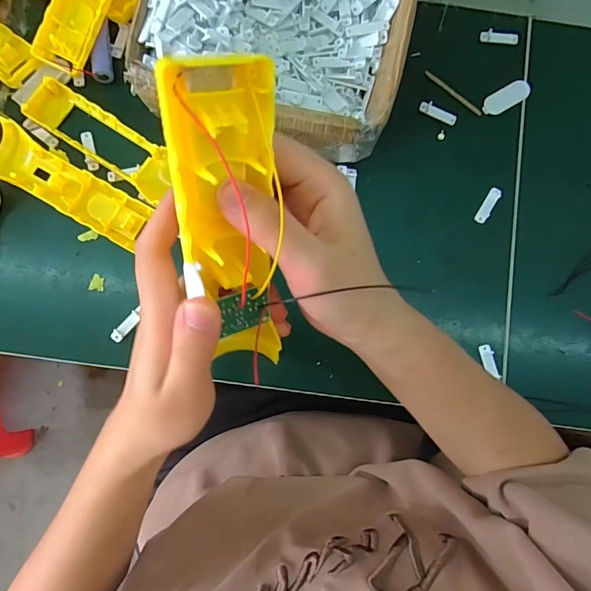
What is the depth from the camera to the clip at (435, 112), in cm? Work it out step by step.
Opposite edges: (420, 104), (456, 121)
Actual size across the view ≈ 3.9 cm
Size in pixels = √((456 − 420)² + (121 − 104)²) = 40 px
Focal length ≈ 400 px
Distance from the camera = focal length × actual size ÷ size in pixels = 400 × 3.9 ÷ 40 = 39.0 cm
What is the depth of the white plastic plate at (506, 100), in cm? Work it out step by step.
Opposite edges: (482, 112), (529, 84)
Actual size across the view ≈ 5.3 cm
Size in pixels = √((529 − 482)² + (112 − 84)²) = 55 px
Distance from the camera = focal length × actual size ÷ size in pixels = 400 × 5.3 ÷ 55 = 38.5 cm
